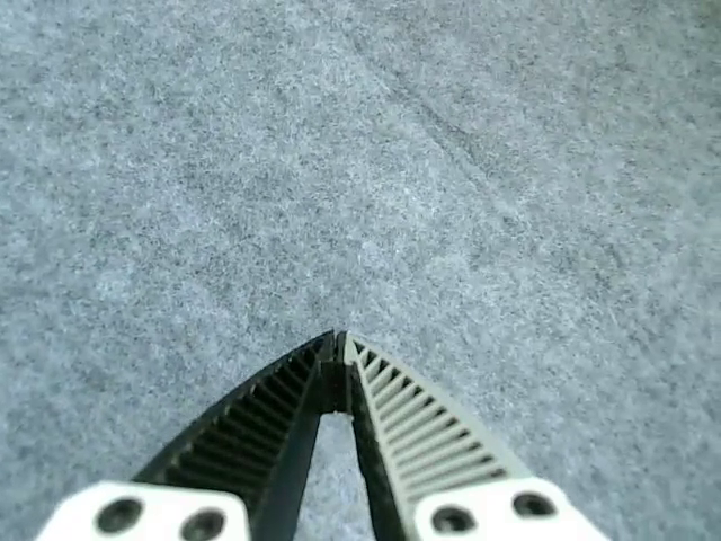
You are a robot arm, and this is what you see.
Prompt: Check whether the distance from the camera to the point at (537,503) is below 10 cm.
Response: Yes

Prompt: How far away from the viewer does the point at (611,408) sit? (in centimetres) Round it. Leave out the unit.
Response: 16

Prompt: How much more distant than the point at (607,488) is the point at (527,32)? (in centimetres) Round it. Leave out the unit.
Response: 4

Prompt: What depth does the camera see the point at (37,123) at? (in centimetres) Round it. Leave out the unit.
Response: 15

Prompt: Is it more than 7.5 cm from the camera to the point at (99,423)?
Response: Yes

Prompt: If I'm looking through this camera, how far away is the point at (176,239)? (in centimetres) Round it. Leave out the unit.
Response: 15

